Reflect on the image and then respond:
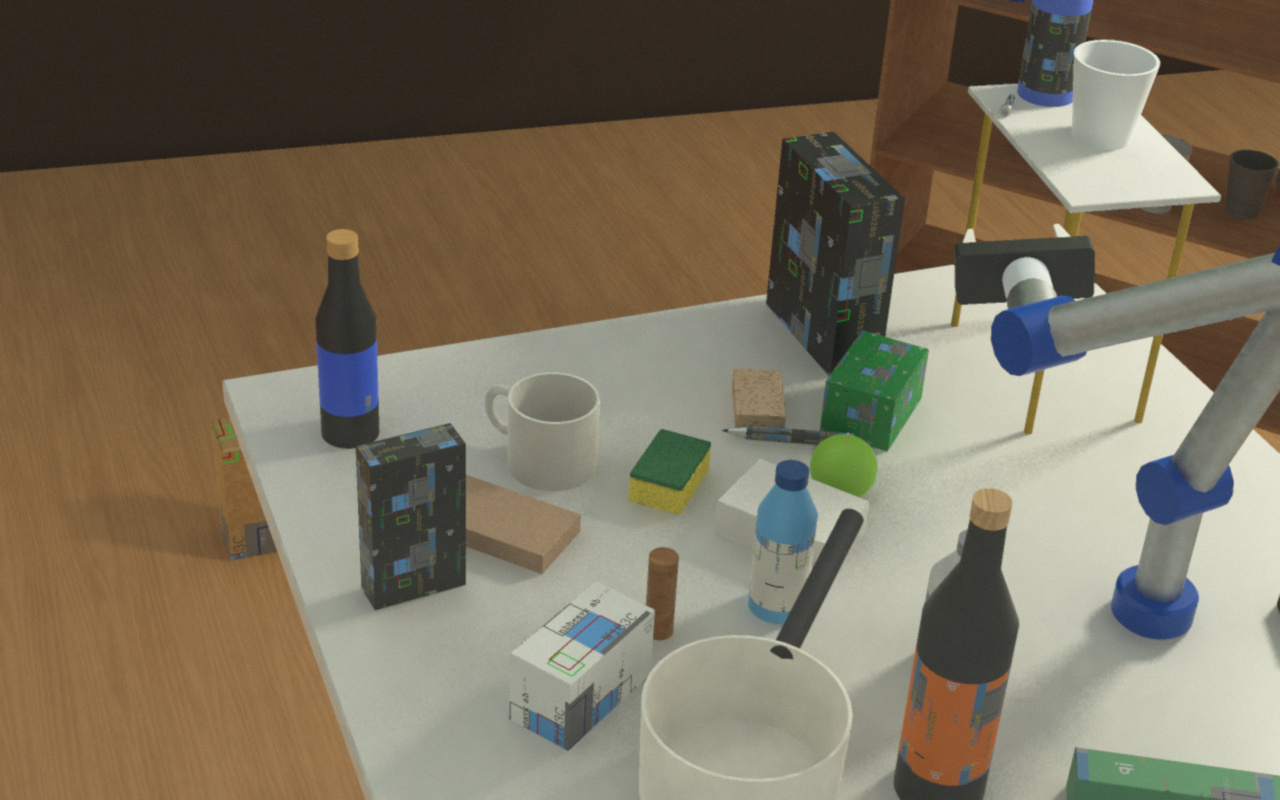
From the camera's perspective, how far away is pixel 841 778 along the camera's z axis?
158.0cm

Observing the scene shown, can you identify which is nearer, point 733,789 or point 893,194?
point 733,789

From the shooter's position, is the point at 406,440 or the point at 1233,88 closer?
the point at 406,440

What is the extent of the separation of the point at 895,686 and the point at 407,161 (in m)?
2.918

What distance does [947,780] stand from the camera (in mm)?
1575

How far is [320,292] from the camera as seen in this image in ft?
12.941

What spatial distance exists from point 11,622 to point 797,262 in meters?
1.565

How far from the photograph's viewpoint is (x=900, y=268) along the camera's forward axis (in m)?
3.097

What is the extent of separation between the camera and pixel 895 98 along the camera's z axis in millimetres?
2877

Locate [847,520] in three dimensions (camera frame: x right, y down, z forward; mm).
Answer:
(184, 107, 1727)

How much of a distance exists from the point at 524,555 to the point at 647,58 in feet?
9.569

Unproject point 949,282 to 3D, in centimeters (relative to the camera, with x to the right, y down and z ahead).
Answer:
(37.0, -14.0, 232.6)

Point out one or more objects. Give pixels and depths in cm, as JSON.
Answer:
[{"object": "mug", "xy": [549, 443], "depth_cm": 191.3}]

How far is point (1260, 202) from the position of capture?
273.0cm

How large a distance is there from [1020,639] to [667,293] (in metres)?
2.277

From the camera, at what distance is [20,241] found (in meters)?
4.054

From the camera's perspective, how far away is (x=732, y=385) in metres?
2.108

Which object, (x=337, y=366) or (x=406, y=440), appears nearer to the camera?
(x=406, y=440)
